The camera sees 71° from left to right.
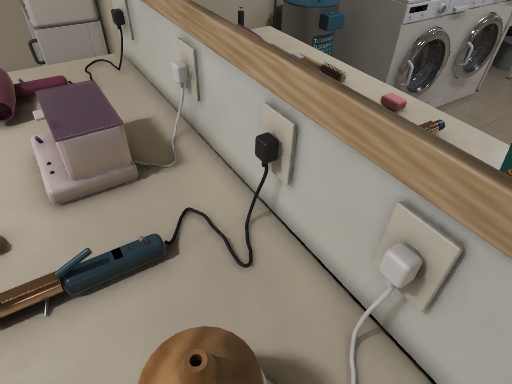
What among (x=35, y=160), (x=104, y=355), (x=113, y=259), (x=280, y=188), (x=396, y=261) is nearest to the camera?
(x=396, y=261)

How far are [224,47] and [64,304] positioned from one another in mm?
418

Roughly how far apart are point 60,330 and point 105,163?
279 mm

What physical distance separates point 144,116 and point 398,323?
0.682 m

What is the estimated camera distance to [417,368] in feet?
1.398

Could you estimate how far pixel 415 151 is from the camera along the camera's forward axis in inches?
12.14

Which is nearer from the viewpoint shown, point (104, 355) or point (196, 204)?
point (104, 355)

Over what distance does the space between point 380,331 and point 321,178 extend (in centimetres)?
20.8

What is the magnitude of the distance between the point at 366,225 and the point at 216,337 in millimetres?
211

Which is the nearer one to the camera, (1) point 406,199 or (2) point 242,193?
(1) point 406,199

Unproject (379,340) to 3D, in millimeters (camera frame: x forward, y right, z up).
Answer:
(450, 154, -185)

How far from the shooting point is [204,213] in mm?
609

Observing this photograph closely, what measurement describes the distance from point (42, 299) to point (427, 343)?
1.530 feet

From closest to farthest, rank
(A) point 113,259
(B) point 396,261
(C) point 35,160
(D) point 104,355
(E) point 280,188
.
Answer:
1. (B) point 396,261
2. (D) point 104,355
3. (A) point 113,259
4. (E) point 280,188
5. (C) point 35,160

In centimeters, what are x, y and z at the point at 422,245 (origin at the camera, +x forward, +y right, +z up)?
(34.8, 16.0, -5.1)

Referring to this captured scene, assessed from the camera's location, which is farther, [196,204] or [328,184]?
[196,204]

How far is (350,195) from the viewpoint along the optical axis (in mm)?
428

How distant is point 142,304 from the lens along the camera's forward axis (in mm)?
479

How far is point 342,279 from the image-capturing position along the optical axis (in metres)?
0.506

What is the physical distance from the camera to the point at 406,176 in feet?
1.069

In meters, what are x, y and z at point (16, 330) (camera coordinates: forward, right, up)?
(0.447, -0.296, -0.171)

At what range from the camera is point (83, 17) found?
1.203 metres

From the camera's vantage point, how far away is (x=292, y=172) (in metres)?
0.521
